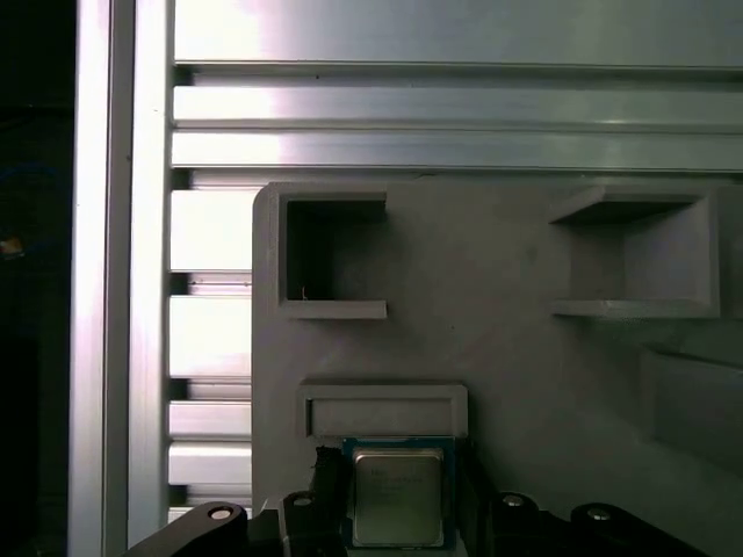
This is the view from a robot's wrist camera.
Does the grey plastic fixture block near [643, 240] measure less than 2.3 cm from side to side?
No
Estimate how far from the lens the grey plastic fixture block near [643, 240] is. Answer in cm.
15.3
